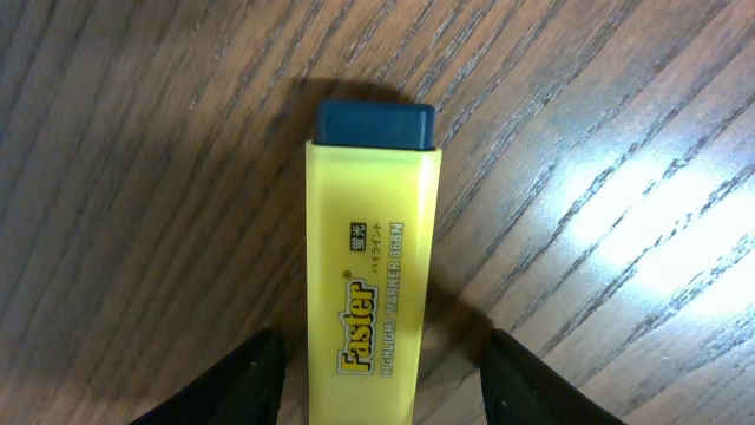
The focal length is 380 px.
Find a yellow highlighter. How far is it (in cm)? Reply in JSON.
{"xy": [373, 157], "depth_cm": 6.8}
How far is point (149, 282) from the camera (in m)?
0.09
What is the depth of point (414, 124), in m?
0.07
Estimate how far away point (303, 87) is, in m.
0.08
